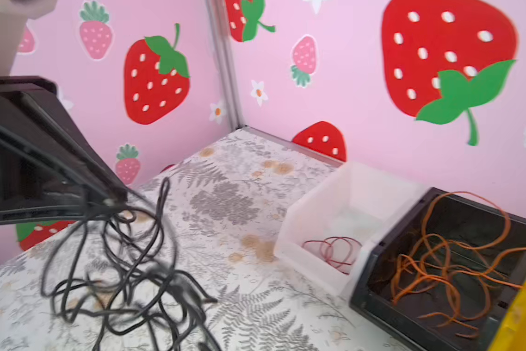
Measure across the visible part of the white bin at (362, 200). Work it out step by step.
Physical size ≈ 18.9 cm
Edge pixels: (303, 274), (378, 170)
Apparent size = sqrt((378 - 303)^2 + (274 - 170)^2) = 128 px
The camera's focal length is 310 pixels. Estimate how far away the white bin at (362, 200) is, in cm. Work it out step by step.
Depth = focal length * physical size / apparent size = 310 * 18.9 / 128 = 45.8 cm
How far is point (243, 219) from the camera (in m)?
0.561
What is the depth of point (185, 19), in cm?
71.7
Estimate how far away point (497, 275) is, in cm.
33.5
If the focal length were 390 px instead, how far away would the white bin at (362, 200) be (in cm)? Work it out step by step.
Depth = focal length * physical size / apparent size = 390 * 18.9 / 128 = 57.6 cm
